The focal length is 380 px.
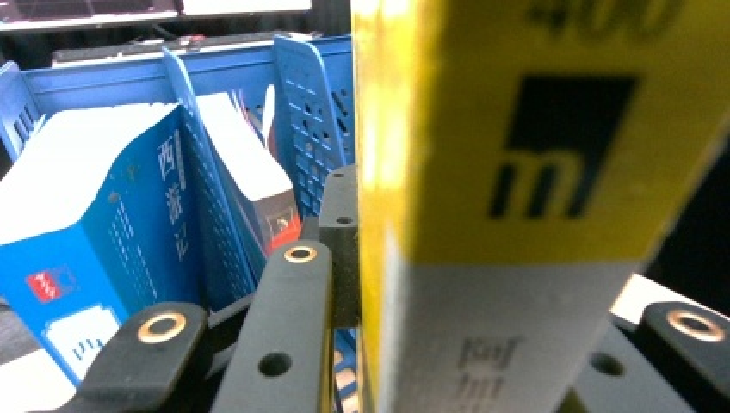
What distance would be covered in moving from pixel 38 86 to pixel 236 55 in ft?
0.409

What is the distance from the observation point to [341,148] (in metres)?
0.259

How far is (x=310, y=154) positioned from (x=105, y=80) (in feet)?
0.481

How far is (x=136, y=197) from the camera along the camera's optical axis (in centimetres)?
18.9

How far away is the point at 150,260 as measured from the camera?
0.639ft

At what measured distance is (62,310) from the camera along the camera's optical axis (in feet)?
0.421

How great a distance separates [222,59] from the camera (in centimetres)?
28.1

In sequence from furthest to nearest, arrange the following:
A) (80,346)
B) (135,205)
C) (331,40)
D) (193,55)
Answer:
(331,40)
(193,55)
(135,205)
(80,346)

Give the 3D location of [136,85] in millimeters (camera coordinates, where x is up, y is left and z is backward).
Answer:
(84, 158, -257)

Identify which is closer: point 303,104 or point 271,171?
point 271,171

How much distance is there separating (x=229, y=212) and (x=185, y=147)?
3.26 inches

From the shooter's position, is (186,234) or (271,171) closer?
(271,171)

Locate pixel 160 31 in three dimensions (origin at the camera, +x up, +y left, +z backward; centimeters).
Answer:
(75.3, 87.7, -159.3)

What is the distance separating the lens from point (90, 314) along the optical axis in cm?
13.3

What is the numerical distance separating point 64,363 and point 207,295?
212mm

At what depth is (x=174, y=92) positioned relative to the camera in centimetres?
26.3

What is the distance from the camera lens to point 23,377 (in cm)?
33.1
